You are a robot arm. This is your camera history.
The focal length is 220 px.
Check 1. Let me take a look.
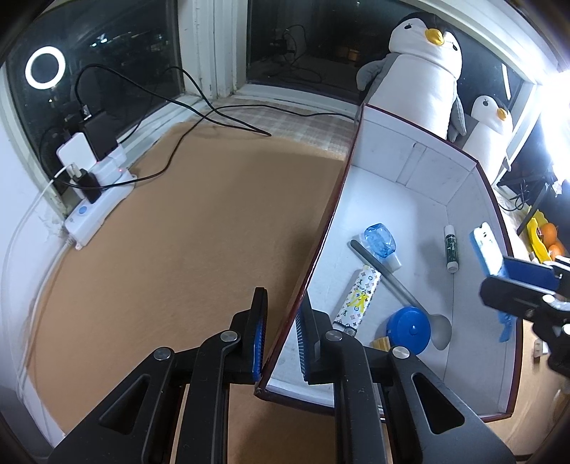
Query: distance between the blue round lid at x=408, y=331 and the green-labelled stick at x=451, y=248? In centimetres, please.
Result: 13.8
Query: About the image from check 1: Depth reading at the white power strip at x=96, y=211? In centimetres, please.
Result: 20.9
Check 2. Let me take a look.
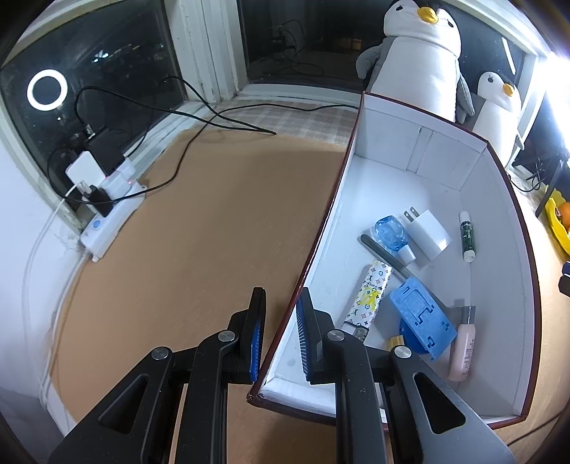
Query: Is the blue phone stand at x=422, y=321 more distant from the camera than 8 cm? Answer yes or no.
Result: Yes
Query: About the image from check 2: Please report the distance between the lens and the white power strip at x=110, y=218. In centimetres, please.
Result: 23.2
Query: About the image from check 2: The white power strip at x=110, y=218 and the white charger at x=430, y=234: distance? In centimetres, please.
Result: 39.4
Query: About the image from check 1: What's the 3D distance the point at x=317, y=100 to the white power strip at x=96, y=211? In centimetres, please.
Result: 47.3
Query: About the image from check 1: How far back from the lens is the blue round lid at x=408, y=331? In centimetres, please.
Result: 16.7
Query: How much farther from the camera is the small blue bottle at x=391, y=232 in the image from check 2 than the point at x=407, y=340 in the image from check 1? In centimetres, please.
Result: 4.7
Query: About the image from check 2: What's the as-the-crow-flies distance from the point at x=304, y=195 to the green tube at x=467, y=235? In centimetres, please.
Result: 21.8
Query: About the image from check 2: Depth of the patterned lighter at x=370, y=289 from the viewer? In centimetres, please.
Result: 18.1
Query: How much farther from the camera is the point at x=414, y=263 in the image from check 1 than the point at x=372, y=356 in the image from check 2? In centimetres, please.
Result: 15.3
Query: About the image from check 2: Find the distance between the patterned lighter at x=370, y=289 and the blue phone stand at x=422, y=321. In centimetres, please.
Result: 5.8
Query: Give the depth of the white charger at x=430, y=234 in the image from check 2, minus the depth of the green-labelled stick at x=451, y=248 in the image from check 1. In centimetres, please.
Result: -3.1
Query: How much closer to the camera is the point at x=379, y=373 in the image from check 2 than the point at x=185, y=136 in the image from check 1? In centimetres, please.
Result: 27.1
